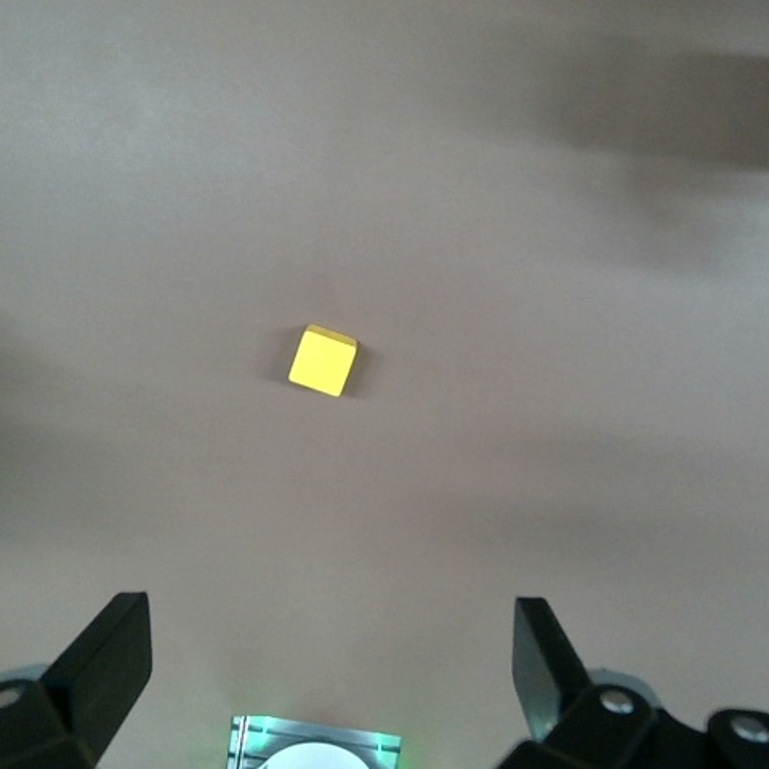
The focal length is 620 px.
* **the yellow block vert. offset from the gripper axis, wrist cam (metres; use signs: + is up):** 0.043
* **fingertip plane to the yellow block (metres):** 0.408
* **the yellow block left-right offset relative to the gripper (metres; positive means right):** -0.032
